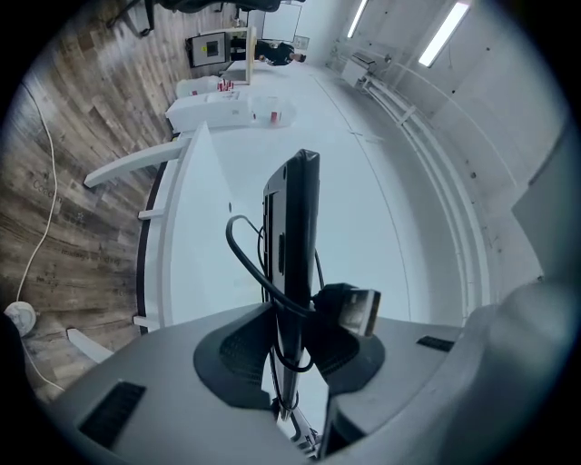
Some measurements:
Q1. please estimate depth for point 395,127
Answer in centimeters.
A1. 156.4

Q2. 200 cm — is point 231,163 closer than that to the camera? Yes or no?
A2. Yes

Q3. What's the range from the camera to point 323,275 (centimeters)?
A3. 92.3

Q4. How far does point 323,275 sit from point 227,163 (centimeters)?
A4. 121.4

